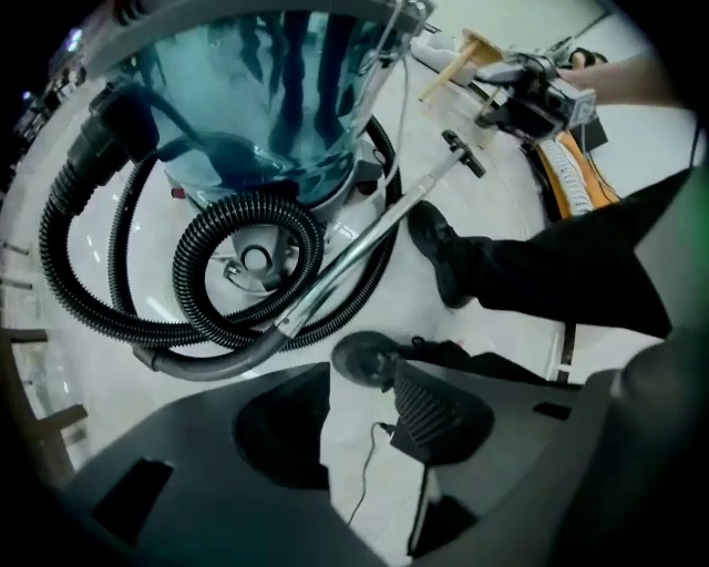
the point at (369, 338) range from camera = 0.31 m
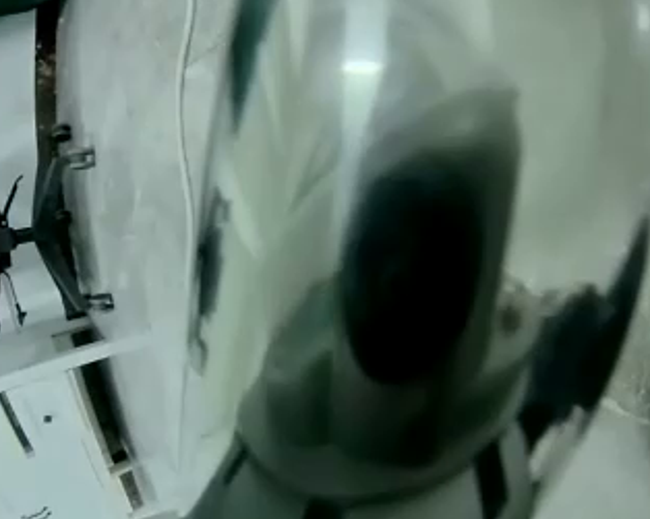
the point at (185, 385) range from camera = 0.47 m
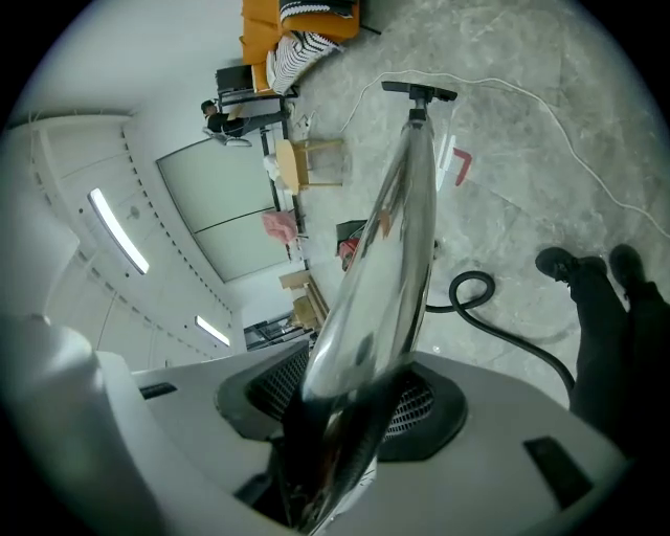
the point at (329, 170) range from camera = 1.60 m
